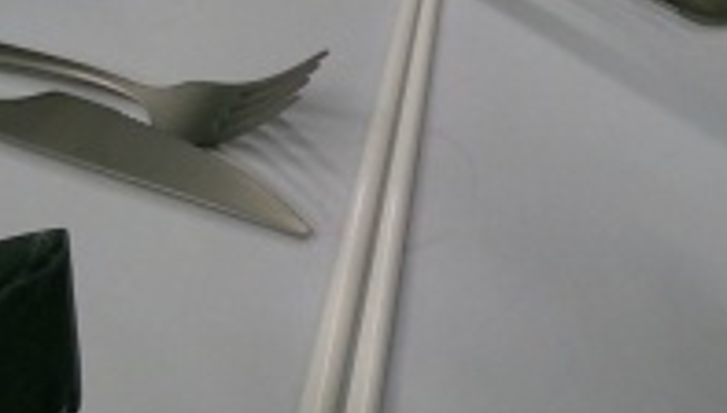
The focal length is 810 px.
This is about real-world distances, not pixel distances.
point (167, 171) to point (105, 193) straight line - 1.9 centimetres
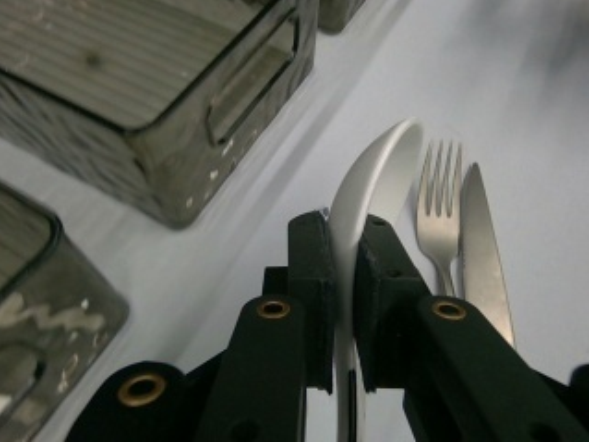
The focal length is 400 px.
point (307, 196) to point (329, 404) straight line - 10.5 centimetres
